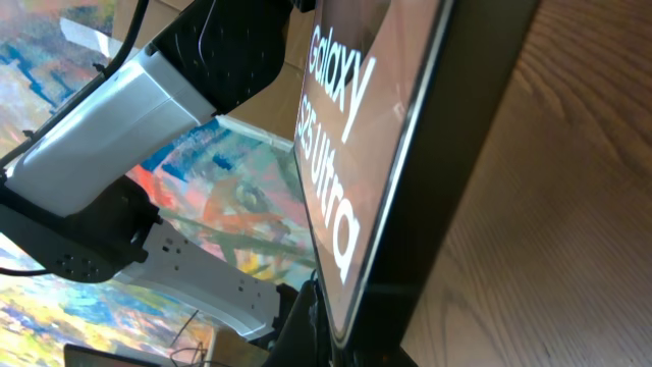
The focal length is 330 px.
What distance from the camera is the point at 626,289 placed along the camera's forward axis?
239mm

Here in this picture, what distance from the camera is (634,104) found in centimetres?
27.6

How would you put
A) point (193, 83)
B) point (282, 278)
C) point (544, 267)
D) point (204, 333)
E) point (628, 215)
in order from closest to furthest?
point (193, 83), point (628, 215), point (544, 267), point (282, 278), point (204, 333)

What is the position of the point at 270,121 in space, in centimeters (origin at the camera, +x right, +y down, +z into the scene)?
(-14.6, -16.8, 92.2)

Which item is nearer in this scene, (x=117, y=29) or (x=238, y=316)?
(x=238, y=316)

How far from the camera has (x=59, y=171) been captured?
0.224m

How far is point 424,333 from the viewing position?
399 mm

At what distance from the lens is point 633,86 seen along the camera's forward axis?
28.2 cm

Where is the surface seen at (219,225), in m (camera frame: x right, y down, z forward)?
(-0.366, 0.155, 1.168)

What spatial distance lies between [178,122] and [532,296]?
1.068ft

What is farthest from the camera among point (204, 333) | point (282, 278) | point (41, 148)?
point (204, 333)

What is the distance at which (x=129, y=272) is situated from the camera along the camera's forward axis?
308mm

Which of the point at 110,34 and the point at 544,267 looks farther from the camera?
the point at 110,34

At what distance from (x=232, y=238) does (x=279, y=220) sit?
19.5 centimetres

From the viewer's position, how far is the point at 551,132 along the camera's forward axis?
337 mm

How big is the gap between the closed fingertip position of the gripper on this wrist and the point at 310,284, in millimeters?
12

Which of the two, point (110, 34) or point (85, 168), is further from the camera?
point (110, 34)

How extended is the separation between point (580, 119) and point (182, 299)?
0.442m

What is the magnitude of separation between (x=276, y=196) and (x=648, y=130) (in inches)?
36.75

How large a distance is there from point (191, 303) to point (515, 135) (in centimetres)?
41.3

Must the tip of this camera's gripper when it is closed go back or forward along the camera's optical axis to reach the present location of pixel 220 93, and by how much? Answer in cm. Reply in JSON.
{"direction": "forward", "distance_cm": 8.5}

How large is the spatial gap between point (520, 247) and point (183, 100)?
0.327 meters

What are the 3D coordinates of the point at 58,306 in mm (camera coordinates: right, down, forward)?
(-1132, 532, 1400)

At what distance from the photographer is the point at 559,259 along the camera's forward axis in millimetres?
287

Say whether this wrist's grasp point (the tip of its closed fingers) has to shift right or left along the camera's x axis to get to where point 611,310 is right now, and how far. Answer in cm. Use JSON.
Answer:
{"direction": "right", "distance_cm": 21.3}

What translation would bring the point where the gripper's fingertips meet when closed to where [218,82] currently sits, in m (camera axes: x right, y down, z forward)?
(-0.056, -0.088, 0.082)

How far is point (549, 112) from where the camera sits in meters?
0.347
